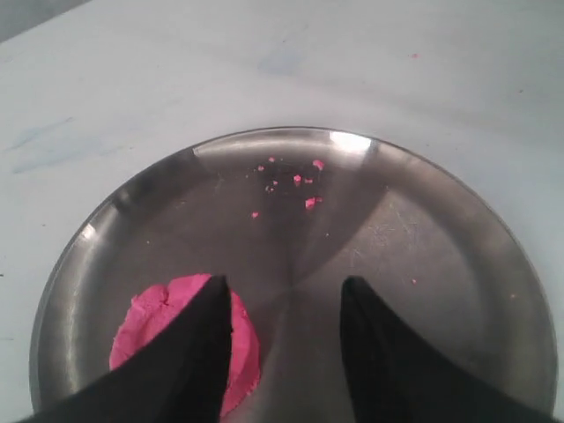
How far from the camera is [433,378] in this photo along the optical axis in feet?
0.232

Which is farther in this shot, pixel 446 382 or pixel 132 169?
pixel 132 169

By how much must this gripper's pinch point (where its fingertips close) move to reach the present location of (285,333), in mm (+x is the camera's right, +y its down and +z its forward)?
(1, 43, 112)

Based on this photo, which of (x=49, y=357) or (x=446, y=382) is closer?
(x=446, y=382)

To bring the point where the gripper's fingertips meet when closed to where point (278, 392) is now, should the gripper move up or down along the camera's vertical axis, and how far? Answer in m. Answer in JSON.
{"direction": "down", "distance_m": 0.065}

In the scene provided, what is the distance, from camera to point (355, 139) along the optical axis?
0.316 metres

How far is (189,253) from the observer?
268 mm

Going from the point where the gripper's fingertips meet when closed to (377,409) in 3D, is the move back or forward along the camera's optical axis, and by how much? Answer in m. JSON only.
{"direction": "back", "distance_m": 0.023}

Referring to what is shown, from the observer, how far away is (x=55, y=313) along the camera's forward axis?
23.1 centimetres

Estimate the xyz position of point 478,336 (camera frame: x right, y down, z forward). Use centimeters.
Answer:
(10.0, 7.3, 22.2)

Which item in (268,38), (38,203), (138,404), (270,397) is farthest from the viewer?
(268,38)

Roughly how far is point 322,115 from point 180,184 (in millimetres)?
135

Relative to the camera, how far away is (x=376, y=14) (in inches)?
19.20

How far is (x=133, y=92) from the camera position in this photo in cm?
39.2

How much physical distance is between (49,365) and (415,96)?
12.85 inches

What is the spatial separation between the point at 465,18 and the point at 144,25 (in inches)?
13.86

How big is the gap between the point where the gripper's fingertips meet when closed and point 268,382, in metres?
0.115

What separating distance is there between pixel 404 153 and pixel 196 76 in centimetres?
21.3

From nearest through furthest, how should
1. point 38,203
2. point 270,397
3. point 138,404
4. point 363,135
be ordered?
point 138,404
point 270,397
point 38,203
point 363,135

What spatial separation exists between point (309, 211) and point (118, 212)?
0.405 feet

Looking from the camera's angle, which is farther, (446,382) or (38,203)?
(38,203)

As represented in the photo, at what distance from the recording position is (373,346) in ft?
0.323

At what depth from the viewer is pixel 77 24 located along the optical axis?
49.1 cm

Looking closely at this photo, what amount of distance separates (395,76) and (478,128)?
9.4 cm

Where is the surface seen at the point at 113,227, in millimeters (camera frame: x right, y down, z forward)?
(-105, 22, 273)

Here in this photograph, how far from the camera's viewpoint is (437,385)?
69 millimetres

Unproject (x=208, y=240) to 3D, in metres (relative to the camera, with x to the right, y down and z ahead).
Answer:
(-0.046, 0.030, 0.274)
